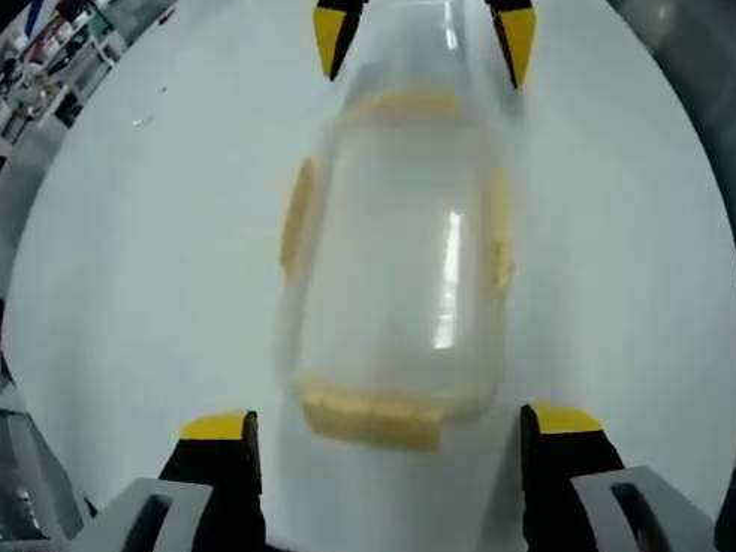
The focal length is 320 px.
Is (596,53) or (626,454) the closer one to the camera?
(626,454)

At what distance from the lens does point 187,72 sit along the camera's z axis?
1.028 feet

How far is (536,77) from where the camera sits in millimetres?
179

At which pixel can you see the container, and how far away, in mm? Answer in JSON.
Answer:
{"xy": [395, 271], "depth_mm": 160}

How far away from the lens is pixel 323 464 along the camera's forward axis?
0.139 meters

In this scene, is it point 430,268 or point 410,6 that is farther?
point 410,6

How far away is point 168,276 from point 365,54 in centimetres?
23.8

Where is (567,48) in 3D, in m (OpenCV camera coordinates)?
(0.172, -0.200, 0.183)

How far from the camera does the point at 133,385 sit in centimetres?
18.2

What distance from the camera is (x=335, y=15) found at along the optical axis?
0.457 ft

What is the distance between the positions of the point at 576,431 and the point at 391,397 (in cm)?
8.6

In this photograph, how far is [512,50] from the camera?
0.420 ft

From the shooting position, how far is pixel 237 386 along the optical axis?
0.532 feet

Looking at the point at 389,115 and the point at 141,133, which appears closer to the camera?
the point at 389,115

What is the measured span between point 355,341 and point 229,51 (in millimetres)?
383

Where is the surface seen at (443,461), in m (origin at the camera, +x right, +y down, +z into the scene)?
(0.034, 0.087, 0.127)

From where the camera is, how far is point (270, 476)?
0.468ft

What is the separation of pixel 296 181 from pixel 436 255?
0.101m
